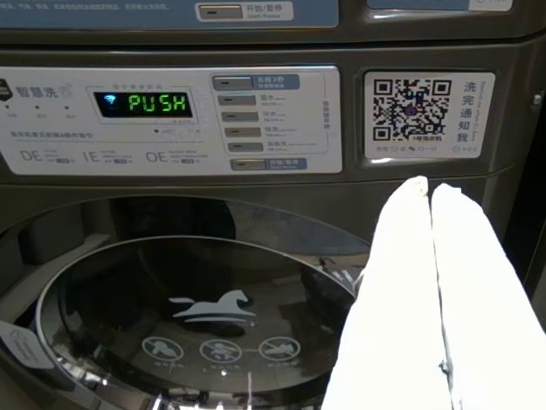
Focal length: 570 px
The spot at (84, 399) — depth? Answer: Approx. 86.7 cm.
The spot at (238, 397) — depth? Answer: Approx. 84.4 cm.
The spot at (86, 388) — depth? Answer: Approx. 83.1 cm.
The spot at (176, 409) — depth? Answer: Approx. 87.7 cm.
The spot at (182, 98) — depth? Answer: Approx. 46.2 cm.
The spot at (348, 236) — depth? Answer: Approx. 57.0 cm.
